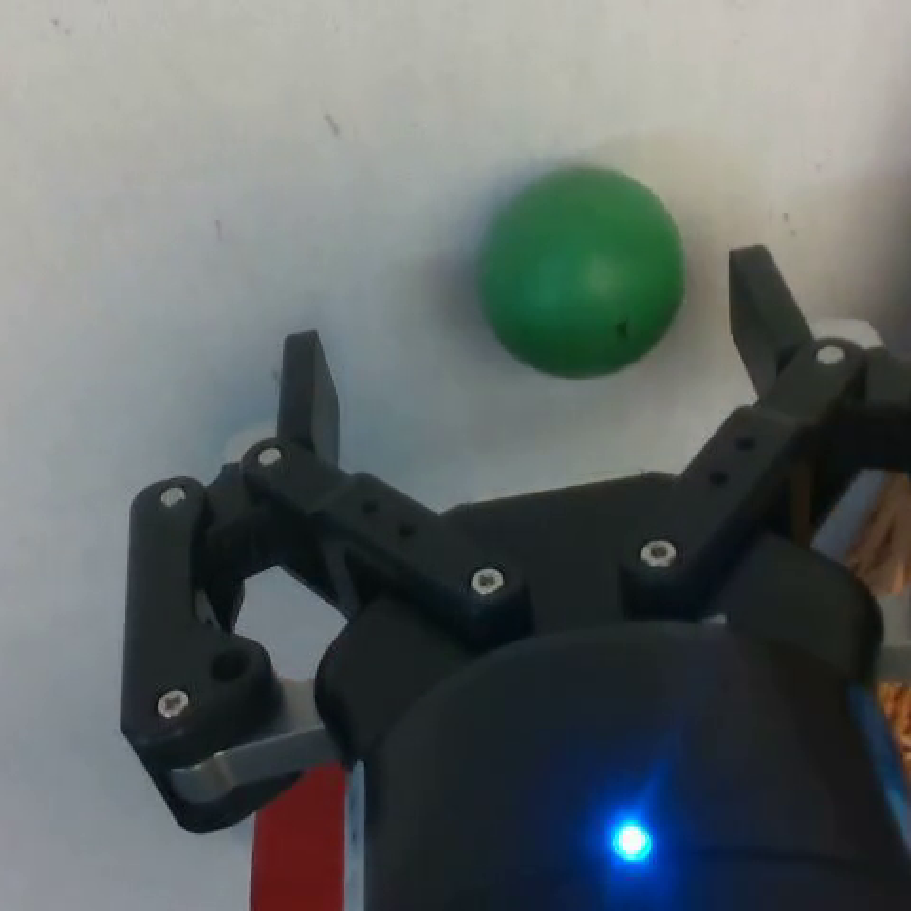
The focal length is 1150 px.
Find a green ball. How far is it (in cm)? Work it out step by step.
Location: (583, 272)
Edges: (494, 331), (669, 214)
Size in the image = sqrt((669 - 494)^2 + (331 - 214)^2) = 211 px
Actual size ≈ 4.2 cm
Depth = focal length * actual size / size in the image = 1150 * 4.2 / 211 = 22.9 cm
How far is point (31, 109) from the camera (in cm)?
24.6
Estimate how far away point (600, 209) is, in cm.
22.9
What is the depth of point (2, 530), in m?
0.327
